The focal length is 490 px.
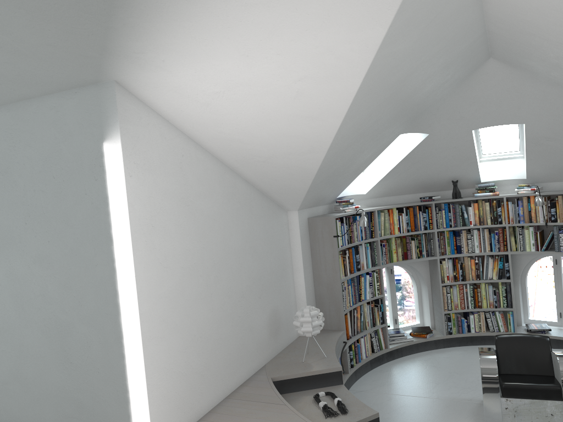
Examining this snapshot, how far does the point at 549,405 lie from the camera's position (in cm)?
440

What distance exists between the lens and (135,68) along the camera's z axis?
3159 mm

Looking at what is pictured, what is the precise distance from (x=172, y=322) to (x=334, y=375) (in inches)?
72.1

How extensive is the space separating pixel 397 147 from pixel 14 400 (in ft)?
15.9

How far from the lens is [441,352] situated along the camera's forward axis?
21.8 ft

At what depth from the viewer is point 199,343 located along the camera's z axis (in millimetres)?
3946

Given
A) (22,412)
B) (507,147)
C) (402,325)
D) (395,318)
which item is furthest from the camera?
(507,147)

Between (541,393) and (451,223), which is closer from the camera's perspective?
(541,393)

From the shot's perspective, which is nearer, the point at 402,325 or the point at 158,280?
the point at 158,280

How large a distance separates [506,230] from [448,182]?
3.26ft

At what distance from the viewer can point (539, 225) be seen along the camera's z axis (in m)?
6.66

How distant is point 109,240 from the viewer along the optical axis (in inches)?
135

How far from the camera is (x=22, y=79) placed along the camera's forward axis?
3.41 m

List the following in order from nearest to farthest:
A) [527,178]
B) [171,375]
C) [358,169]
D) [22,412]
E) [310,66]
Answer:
[310,66], [171,375], [22,412], [358,169], [527,178]

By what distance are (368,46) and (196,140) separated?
6.03ft

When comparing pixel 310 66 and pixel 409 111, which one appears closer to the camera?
pixel 310 66

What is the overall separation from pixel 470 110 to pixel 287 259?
106 inches

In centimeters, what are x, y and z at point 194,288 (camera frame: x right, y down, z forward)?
(-70, 74, 395)

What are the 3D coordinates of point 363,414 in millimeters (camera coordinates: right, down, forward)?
(678, 1814, 4049)

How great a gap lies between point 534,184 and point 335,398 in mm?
4124

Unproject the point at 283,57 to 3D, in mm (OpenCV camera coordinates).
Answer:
(12, -834, 2924)

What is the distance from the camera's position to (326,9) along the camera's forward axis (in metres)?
2.51

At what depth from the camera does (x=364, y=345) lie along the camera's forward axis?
6243 millimetres
